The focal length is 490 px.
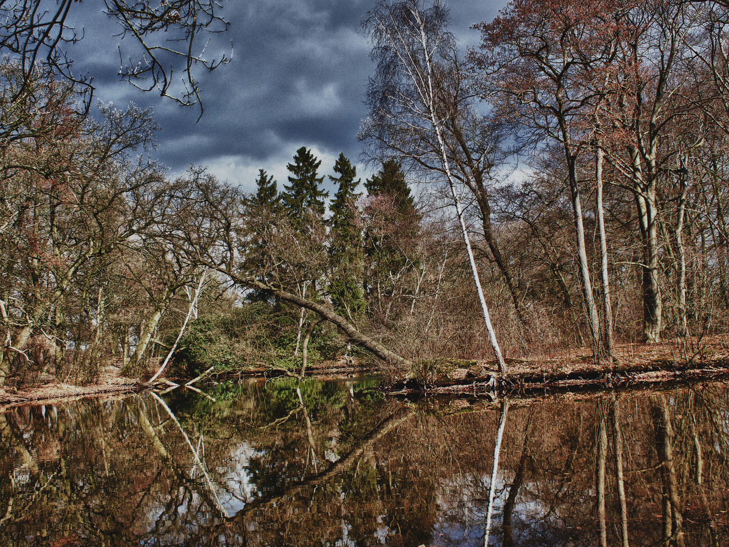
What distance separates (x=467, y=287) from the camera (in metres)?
19.2

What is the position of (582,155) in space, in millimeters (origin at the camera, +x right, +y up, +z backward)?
(5875, 3195, -13416)

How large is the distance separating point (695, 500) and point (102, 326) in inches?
801

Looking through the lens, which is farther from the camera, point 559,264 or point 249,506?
point 559,264

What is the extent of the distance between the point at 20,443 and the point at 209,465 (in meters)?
4.24

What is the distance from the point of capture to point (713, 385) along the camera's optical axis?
9477mm

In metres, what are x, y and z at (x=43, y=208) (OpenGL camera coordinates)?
(-11.20, 2.26, -16.83)

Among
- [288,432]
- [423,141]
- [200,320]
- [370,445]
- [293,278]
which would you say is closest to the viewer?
[370,445]

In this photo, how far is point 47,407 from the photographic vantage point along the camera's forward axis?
1345 centimetres

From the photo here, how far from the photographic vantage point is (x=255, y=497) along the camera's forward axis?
4.46 meters

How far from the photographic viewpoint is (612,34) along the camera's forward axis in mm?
11228

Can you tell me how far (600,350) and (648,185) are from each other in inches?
202

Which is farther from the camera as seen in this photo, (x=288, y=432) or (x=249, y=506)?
(x=288, y=432)

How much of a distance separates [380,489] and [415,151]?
9.74 meters

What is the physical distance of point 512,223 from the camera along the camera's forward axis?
20.2 m

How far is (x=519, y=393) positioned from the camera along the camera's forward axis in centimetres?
1051

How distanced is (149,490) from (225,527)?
1.61 metres

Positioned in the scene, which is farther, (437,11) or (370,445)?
(437,11)

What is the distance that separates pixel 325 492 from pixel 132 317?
20471 mm

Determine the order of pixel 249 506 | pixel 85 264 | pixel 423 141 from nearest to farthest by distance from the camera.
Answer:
pixel 249 506, pixel 423 141, pixel 85 264

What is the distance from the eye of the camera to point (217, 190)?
1813 cm

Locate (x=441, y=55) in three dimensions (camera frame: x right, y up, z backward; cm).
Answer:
(207, 591, -1334)

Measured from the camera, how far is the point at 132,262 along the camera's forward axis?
66.4ft
